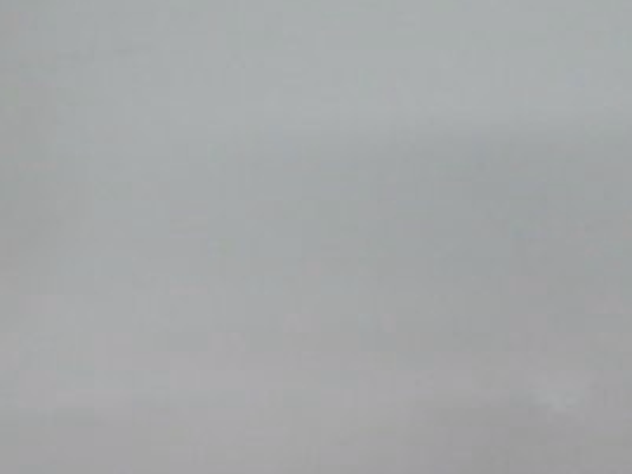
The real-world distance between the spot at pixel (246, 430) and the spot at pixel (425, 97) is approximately 6.7 cm.
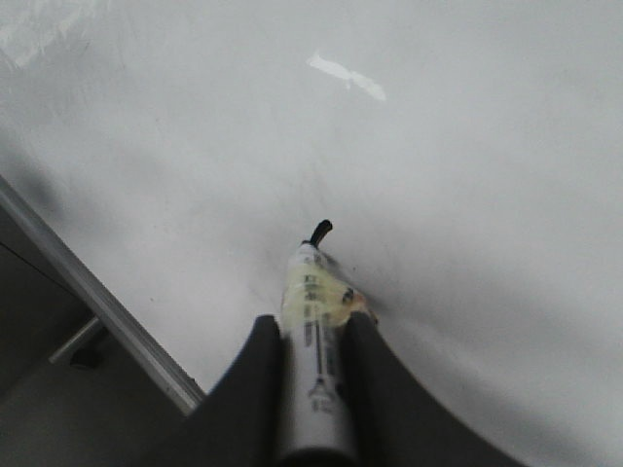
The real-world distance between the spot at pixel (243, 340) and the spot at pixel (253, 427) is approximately 16.7 cm.
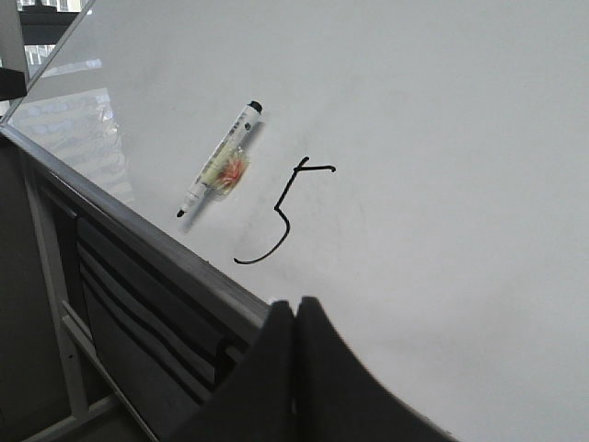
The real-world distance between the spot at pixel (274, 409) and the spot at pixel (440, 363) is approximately 23.6 cm.
